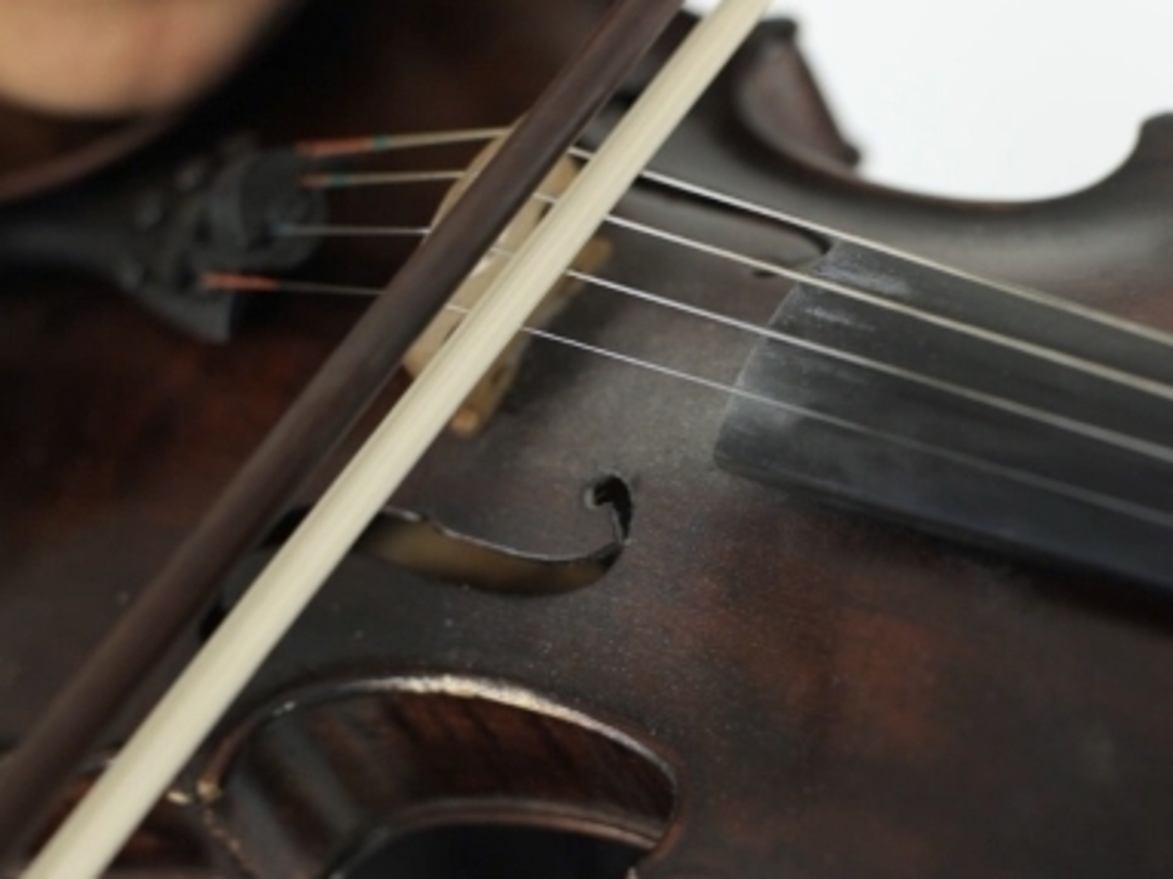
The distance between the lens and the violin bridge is 0.321 m.
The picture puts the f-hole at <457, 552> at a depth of 0.320 m.
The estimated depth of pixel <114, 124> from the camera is 0.401 m.
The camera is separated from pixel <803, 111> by 0.379 m.
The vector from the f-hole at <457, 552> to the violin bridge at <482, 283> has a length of 0.036 m.
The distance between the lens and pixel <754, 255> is 0.329 m.
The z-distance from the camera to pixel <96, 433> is 0.355 m.
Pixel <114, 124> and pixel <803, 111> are 0.115 m apart.
